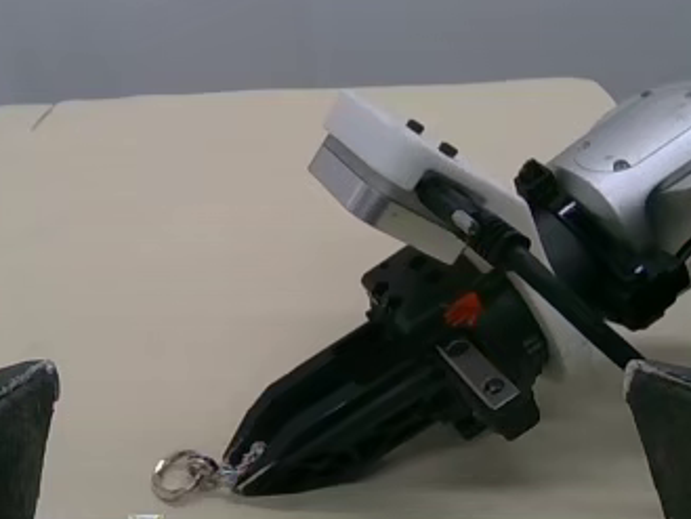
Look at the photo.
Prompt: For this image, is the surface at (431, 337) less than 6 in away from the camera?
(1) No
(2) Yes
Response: 1

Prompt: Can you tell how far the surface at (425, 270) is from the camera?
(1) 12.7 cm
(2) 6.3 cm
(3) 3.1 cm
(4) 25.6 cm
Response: 4

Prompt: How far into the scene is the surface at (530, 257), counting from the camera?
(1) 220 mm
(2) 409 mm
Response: 1

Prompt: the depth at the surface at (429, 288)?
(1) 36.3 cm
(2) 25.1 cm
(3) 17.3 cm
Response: 2

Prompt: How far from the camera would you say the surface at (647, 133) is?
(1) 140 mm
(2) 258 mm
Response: 2

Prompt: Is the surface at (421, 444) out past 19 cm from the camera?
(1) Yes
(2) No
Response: 1

